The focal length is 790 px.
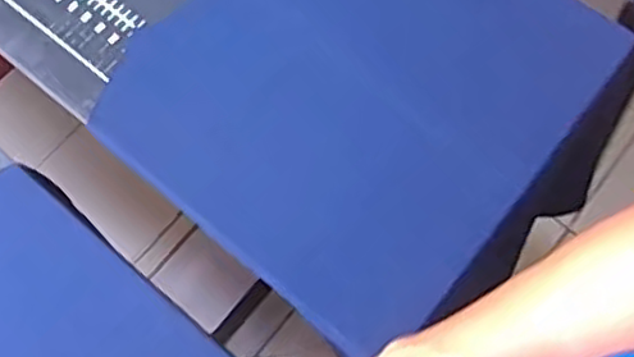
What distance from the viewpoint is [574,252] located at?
1.623ft

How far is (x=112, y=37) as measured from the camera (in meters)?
0.79

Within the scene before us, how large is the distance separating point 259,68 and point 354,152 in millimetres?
129

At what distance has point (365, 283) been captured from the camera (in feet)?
2.38

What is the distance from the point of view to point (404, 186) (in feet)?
2.45

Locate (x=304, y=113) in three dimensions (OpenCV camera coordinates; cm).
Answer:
(-1.4, -6.5, 77.5)

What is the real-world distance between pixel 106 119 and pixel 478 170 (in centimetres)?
35.5

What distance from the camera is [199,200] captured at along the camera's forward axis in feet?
2.40

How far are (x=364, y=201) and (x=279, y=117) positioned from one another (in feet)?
0.39

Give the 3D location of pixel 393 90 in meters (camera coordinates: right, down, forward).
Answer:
(0.073, -0.087, 0.766)

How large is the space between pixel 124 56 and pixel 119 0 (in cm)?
6.8

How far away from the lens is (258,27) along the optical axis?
0.79m

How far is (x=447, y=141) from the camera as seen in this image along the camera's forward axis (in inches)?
29.41

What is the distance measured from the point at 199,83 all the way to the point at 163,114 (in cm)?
4.8

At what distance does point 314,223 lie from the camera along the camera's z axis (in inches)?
29.20

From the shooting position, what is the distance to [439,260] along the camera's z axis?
72.7 centimetres

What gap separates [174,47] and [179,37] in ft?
0.04

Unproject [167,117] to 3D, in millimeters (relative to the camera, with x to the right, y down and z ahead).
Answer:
(-148, -61, 763)
